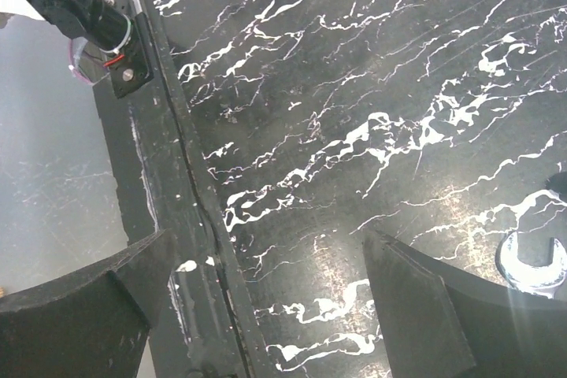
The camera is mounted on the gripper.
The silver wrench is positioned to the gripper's right.
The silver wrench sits 10.8in from the camera.
